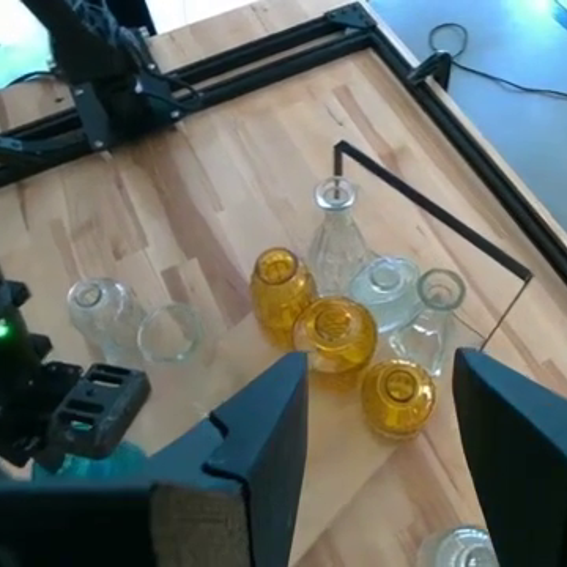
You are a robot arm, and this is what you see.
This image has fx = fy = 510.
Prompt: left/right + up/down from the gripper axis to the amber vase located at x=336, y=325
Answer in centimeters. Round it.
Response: left by 1, down by 12

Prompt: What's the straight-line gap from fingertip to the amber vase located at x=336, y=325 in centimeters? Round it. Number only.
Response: 31

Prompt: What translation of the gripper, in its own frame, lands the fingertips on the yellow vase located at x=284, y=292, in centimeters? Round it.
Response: left by 5, down by 10, forward by 31

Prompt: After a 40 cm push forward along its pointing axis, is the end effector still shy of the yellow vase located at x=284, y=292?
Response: no

